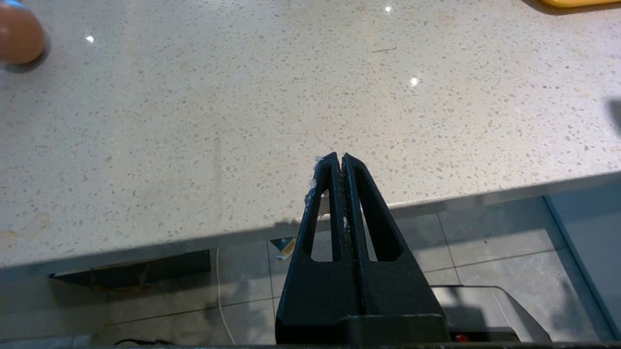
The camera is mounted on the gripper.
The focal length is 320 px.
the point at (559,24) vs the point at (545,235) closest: The point at (559,24).
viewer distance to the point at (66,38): 29.6 cm.
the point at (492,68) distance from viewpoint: 28.7 cm.
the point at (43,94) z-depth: 26.9 cm.
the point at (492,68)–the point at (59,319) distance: 104.2 cm.
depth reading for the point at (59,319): 78.4 cm.
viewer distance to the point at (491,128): 25.9 cm.
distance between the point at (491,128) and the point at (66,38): 39.0 cm.
